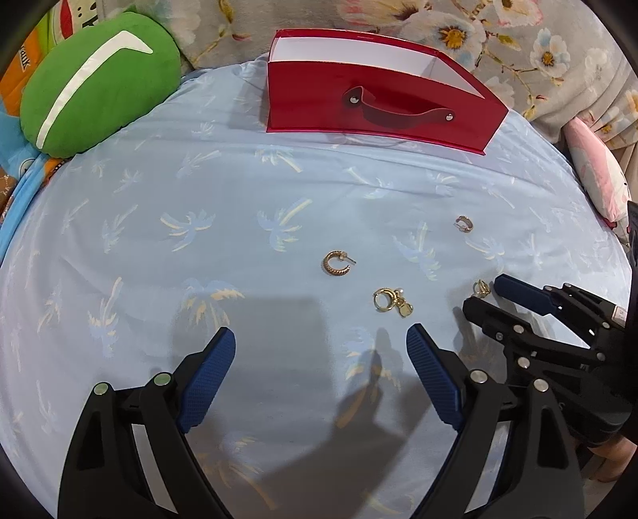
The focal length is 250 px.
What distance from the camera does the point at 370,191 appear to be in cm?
21.2

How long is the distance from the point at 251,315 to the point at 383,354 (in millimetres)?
83

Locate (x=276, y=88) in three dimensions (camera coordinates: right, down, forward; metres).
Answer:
(-0.046, -0.185, 0.216)

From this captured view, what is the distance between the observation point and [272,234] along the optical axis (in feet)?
0.579

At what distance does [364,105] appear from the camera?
0.701 ft

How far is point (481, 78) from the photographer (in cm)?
39.6

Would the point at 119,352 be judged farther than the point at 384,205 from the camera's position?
No

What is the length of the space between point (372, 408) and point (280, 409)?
51 mm

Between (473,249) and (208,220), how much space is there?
0.740 ft

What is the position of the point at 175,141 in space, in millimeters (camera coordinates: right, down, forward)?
(-182, -150, 246)

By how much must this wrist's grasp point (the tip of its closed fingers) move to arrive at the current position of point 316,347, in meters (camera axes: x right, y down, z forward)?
(-0.001, 0.016, 0.004)

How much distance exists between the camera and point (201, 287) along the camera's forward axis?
5.83 inches

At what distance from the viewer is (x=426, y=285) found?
16.3 centimetres

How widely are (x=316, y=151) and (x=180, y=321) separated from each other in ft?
0.670

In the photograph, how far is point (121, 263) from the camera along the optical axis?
5.89 inches

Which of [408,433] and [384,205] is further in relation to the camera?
[384,205]

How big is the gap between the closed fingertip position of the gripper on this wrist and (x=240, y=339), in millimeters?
47

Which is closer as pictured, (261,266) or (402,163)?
(261,266)

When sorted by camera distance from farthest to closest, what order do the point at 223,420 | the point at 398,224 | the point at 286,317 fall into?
the point at 398,224 → the point at 286,317 → the point at 223,420

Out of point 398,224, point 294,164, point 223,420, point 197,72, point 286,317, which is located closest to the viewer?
point 223,420

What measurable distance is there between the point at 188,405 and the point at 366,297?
12.1 cm

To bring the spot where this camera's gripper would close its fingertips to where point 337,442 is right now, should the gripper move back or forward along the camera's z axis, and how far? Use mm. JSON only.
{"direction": "back", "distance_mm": 26}

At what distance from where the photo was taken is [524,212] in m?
0.234

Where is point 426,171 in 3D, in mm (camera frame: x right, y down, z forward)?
(119, -98, 242)

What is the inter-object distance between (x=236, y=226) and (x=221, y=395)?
119mm

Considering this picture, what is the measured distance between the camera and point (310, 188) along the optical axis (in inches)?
8.16

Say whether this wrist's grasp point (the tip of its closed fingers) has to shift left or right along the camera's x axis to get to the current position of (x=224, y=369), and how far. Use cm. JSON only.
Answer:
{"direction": "left", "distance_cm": 4.2}
